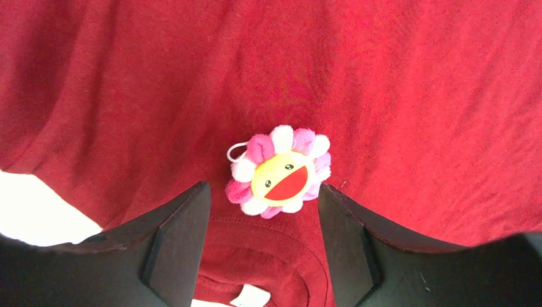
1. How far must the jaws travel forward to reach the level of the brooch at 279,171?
about 14 mm
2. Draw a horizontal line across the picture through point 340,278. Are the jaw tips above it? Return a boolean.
true
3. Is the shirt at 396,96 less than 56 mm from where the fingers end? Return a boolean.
false
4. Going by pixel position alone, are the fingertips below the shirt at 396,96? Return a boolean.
true
